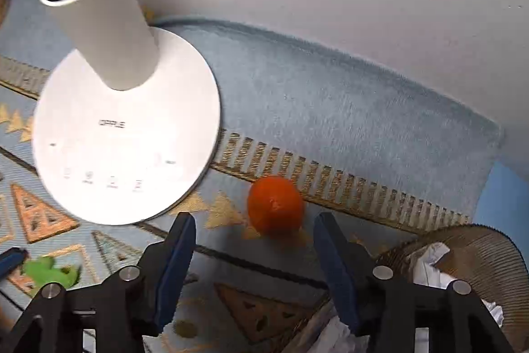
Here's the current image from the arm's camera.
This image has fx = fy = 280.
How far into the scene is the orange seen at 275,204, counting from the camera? 16.1 centimeters
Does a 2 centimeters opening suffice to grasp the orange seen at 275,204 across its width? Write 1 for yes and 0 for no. 0
